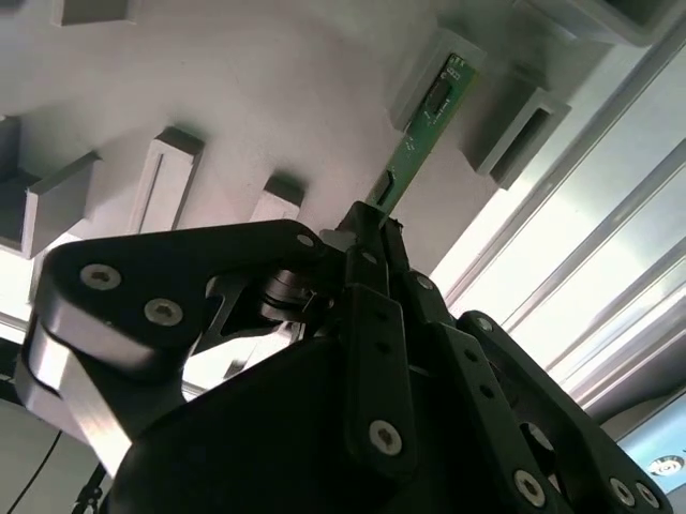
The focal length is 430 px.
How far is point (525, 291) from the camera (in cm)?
22.2
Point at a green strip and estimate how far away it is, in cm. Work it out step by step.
Pixel: (440, 106)
Endpoints: (377, 207), (466, 63)
Size in the image = √((466 − 377)² + (207 − 63)²) = 169 px
Real size ≈ 5.8 cm
Distance = focal length × real size ÷ size in the image = 430 × 5.8 ÷ 169 = 14.8 cm
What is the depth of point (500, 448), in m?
0.070
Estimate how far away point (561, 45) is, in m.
0.154
